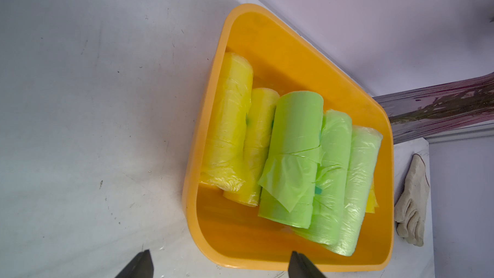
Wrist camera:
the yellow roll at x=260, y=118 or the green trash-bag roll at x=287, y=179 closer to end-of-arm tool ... green trash-bag roll
